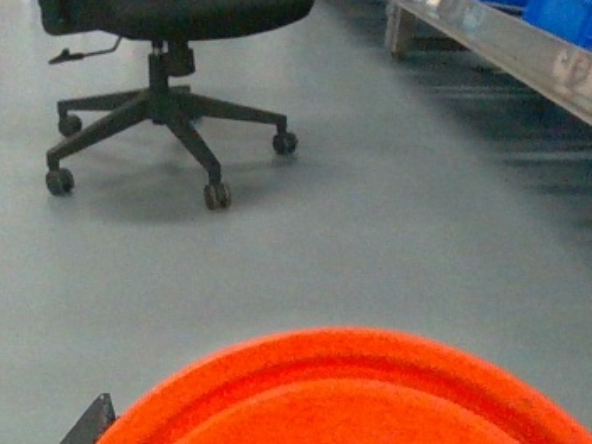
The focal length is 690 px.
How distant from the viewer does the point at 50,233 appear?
1338 mm

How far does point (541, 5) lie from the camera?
5.004 ft

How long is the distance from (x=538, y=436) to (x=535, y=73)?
1.447m

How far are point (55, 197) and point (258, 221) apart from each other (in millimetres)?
463

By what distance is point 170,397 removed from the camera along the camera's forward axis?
0.073 meters

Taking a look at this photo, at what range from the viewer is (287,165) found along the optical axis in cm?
173.5

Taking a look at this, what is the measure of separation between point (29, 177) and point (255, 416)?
1.633 m

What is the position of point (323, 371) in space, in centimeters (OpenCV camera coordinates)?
(0.3, 1.6, 7.3)

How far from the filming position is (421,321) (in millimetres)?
1161

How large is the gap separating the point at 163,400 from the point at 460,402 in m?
0.032

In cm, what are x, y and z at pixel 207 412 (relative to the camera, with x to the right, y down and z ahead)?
(-1.0, 2.1, 7.2)

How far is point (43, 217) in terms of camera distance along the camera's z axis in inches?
55.01

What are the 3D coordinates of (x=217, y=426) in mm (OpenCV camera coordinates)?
(-9, 22, 72)

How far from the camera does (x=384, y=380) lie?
0.239ft

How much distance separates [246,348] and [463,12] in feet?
5.914

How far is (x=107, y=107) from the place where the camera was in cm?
179.7

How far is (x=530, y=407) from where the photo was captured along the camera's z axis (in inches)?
2.91
